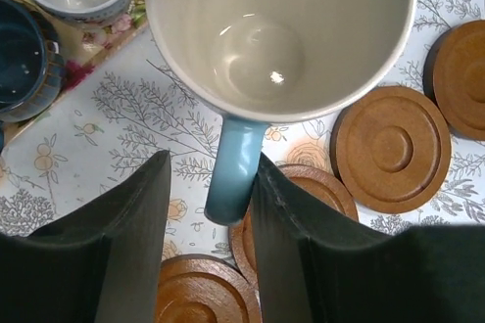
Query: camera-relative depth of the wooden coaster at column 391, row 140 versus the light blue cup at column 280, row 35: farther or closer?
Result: Farther.
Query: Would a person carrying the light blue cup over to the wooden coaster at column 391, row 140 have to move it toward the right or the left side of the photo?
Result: Right.
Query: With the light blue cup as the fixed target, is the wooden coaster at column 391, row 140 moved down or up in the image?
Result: Up.
